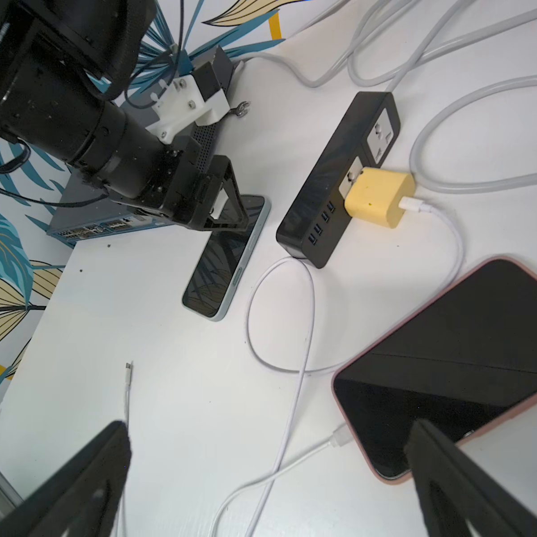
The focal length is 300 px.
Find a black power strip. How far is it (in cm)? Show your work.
Pixel: (337, 181)
Edge pixels: (296, 256), (388, 92)
Apparent span = sqrt((388 - 296)^2 + (256 - 92)^2) = 188 px
Actual span ≈ 15.8 cm
Depth = focal length * actual span / apparent span = 300 * 15.8 / 188 = 25.2 cm
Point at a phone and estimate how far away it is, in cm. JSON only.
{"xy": [472, 358], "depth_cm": 18.7}
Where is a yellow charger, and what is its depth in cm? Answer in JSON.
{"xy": [379, 204], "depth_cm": 24.8}
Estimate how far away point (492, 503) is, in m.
0.063
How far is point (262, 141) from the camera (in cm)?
42.5
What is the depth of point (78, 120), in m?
0.205
